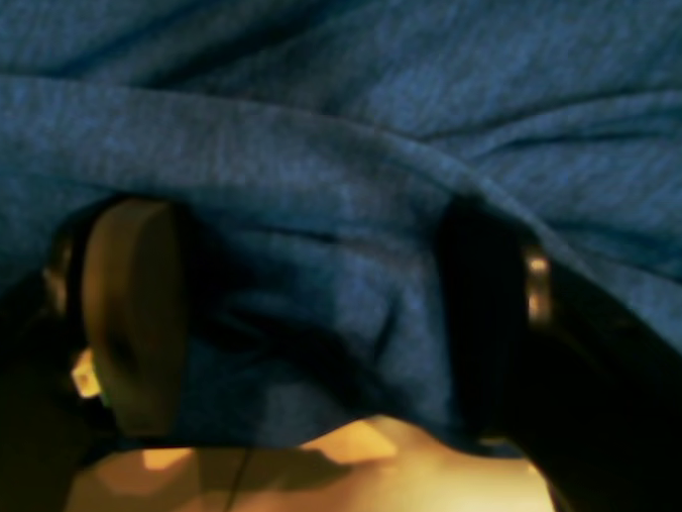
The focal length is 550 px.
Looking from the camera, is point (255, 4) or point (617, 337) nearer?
point (617, 337)

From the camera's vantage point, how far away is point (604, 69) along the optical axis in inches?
4.06

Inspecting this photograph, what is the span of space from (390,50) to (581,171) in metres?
0.041

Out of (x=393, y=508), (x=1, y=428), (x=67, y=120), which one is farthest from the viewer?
(x=393, y=508)

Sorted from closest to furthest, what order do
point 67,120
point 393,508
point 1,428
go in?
point 1,428 < point 67,120 < point 393,508

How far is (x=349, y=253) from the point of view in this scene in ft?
0.320

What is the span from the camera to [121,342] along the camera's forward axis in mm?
78

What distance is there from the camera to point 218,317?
0.340ft

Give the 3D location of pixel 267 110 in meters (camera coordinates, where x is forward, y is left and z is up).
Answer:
(0.097, 0.013, 0.025)

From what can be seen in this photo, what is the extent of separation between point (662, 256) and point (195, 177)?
90 millimetres

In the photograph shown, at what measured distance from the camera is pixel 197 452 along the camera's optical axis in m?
0.131

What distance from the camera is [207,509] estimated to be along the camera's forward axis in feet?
0.443

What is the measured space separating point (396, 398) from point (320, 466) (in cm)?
4.5

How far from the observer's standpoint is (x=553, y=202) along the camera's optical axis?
0.105 meters

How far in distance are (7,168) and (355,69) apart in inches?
2.50

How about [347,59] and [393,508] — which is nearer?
[347,59]

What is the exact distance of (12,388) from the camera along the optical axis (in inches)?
2.55

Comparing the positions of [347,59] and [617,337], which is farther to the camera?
[347,59]

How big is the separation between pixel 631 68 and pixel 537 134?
20 mm

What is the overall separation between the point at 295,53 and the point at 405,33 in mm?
20

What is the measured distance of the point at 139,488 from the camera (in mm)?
133

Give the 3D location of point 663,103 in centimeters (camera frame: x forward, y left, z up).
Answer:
(10.4, -5.8, 2.7)

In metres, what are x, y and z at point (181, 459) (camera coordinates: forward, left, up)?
(0.131, 0.039, -0.050)
